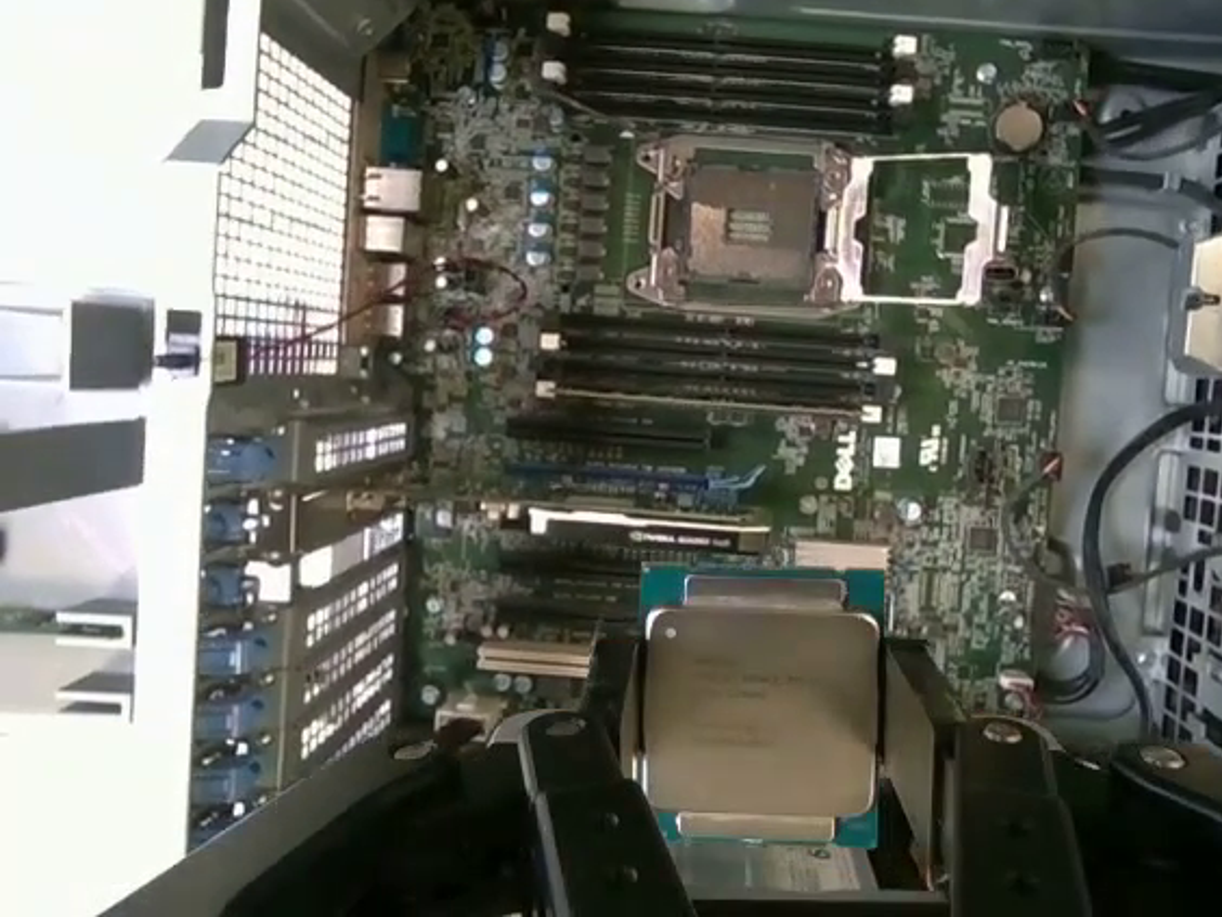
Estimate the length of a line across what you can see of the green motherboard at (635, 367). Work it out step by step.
Actual span ≈ 29.0 cm
Edges: (408, 358), (1057, 386)
Span in pixels = √((1057 − 408)² + (386 − 358)²) = 650 px
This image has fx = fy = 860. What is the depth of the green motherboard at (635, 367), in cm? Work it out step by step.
Depth = focal length × actual span / span in pixels = 860 × 29.0 / 650 = 38.4 cm
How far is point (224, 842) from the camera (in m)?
0.08
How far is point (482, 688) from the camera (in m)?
0.39
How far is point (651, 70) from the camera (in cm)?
37.5
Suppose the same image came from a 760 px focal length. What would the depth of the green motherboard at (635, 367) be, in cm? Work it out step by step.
Depth = focal length × actual span / span in pixels = 760 × 29.0 / 650 = 33.9 cm
